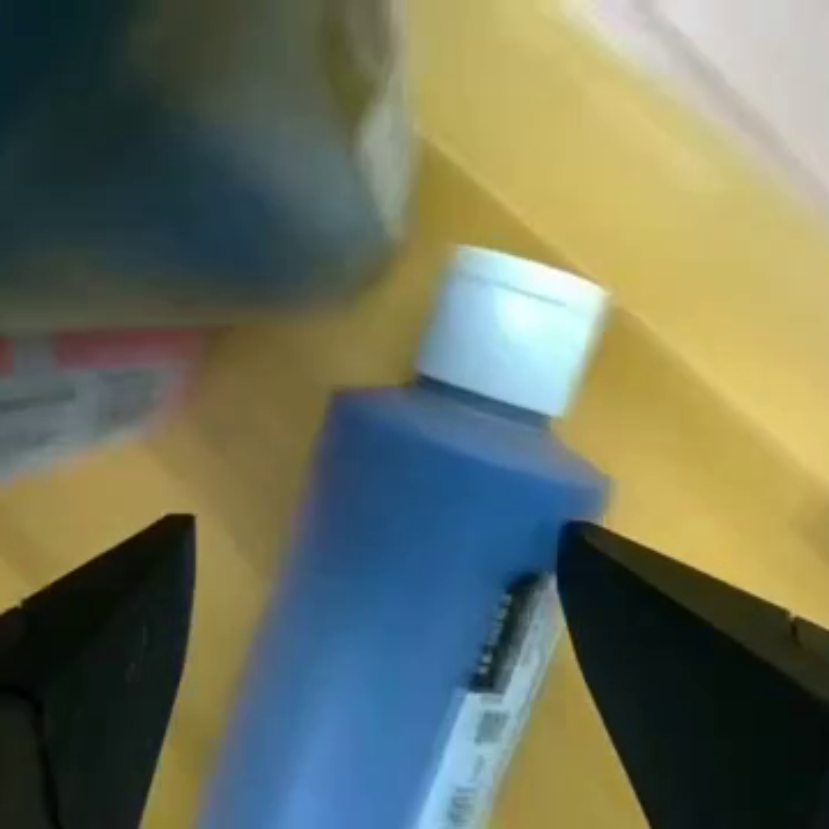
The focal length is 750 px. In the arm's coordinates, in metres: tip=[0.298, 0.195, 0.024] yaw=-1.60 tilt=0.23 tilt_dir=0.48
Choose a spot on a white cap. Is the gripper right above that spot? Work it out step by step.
White cap: pixel (507, 328)
Going straight down, the gripper lands at: (380, 542)
Offset right in the picture ≈ 0.019 m
Offset up in the picture ≈ 0.032 m
Picture right, in the arm's axes = (cos(yaw), sin(yaw)) = (cos(-1.60), sin(-1.60)) = (-0.029, -1.000)
Picture up, in the arm's axes = (-sin(yaw), cos(yaw)) = (1.000, -0.029)
Move = offset right × picture right + offset up × picture up = 0.019 × (-0.029, -1.000) + 0.032 × (1.000, -0.029) = (0.031, -0.020) m
Target = tip + move = (0.298, 0.195) + (0.031, -0.020) = (0.329, 0.175) m
Length of the move = √(0.031² + (-0.020)²) = 0.037 m
Lined up (within 0.02 m)? 0.037 ≥ 0.02, so no
